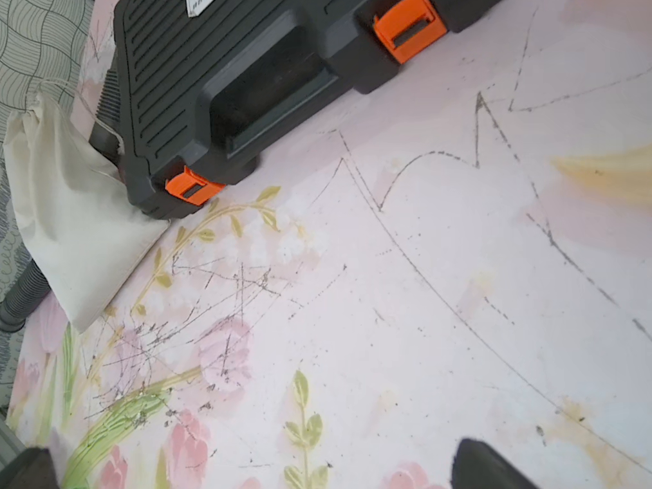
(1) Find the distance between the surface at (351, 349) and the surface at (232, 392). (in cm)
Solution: 12.9 cm
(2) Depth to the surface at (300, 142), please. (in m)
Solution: 0.398 m
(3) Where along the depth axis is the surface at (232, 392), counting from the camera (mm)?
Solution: 396 mm
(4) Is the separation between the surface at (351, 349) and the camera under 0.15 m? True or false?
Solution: false
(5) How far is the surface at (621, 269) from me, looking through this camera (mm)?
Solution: 268 mm
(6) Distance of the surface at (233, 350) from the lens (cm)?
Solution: 40.2 cm
